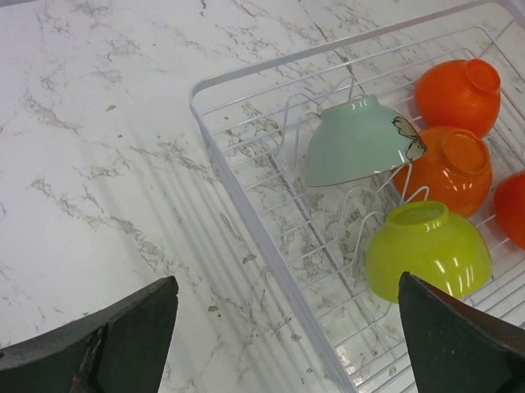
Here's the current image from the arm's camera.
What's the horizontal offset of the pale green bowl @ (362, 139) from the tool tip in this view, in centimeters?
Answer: It comes to 6.3 cm right.
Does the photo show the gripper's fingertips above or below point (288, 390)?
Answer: In the photo, the gripper's fingertips are above point (288, 390).
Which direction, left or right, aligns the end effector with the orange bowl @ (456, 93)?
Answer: For the orange bowl @ (456, 93), it's right.
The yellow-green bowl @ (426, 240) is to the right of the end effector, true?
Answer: yes
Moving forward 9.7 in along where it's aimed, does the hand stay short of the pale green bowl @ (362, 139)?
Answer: no
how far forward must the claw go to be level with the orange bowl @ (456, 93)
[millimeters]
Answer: 332 mm in the pointing direction.
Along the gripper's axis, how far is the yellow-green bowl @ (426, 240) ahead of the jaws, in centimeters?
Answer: Still 11.7 cm.
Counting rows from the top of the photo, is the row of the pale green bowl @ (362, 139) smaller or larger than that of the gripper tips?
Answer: The row number is smaller for the pale green bowl @ (362, 139).
